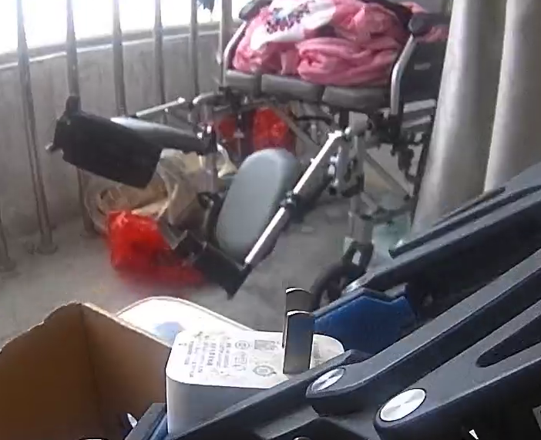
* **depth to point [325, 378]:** 4 inches
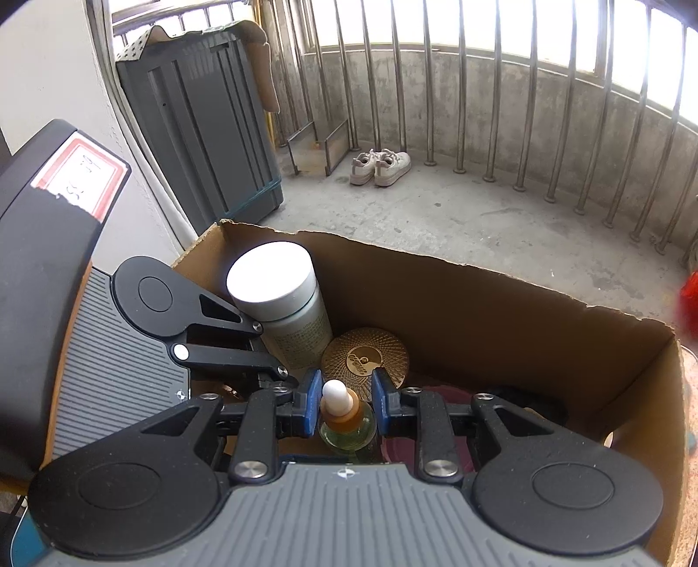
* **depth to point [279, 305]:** 7 inches
